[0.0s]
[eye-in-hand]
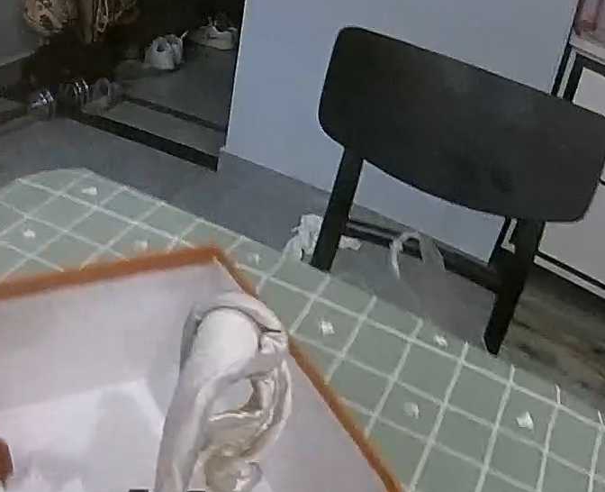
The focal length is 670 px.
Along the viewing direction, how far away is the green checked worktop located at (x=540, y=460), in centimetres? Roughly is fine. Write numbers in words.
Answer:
Fifty-one centimetres
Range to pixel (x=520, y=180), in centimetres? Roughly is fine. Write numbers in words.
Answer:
Ninety-two centimetres
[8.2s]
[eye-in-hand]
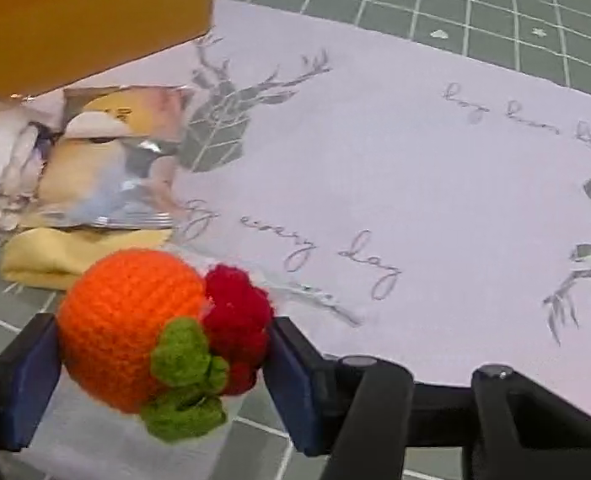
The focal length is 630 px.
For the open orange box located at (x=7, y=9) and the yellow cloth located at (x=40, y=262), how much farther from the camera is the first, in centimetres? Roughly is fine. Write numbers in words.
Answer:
Five centimetres
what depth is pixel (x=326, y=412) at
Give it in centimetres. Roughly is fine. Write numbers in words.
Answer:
Ten centimetres
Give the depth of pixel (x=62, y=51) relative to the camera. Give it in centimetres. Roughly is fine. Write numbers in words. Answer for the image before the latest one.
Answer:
Two hundred sixty-six centimetres
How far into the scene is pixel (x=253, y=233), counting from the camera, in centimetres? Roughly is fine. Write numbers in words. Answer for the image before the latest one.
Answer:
Two hundred one centimetres
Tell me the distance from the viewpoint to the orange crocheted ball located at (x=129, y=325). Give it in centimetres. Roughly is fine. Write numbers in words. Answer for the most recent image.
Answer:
Thirteen centimetres
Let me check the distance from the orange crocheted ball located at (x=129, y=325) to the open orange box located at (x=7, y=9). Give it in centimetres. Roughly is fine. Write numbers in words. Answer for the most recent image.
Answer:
Thirty-one centimetres
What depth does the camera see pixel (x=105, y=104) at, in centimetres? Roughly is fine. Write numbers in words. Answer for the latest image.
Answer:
Thirty-seven centimetres
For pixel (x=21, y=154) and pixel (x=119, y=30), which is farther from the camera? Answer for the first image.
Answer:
Pixel (x=119, y=30)
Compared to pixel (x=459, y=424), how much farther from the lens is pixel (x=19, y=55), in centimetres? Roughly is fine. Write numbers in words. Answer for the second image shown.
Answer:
Twenty-nine centimetres
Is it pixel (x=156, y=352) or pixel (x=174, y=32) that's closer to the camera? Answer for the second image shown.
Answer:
Pixel (x=156, y=352)
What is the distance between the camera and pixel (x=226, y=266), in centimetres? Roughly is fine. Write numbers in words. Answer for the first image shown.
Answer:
Forty-four centimetres
